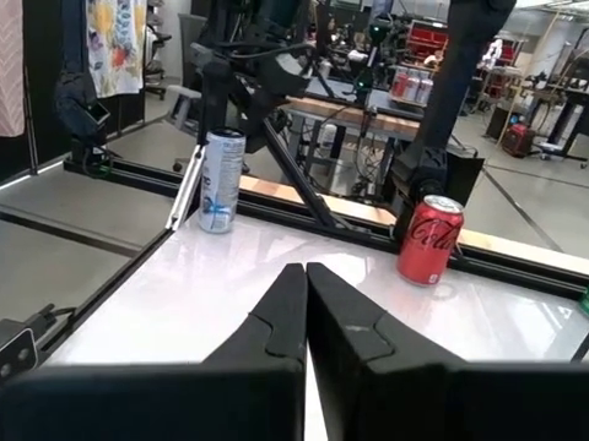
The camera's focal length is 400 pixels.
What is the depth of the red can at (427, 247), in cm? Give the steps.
Real span ≈ 13.2 cm
Endpoints: (414, 282), (446, 198)
Span in the image = sqrt((446 - 414)^2 + (282 - 198)^2) = 90 px
Distance from the camera = focal length * real span / span in the image = 400 * 13.2 / 90 = 58.7 cm
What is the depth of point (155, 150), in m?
3.411
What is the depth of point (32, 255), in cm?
190.3
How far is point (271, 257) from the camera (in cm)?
59.3
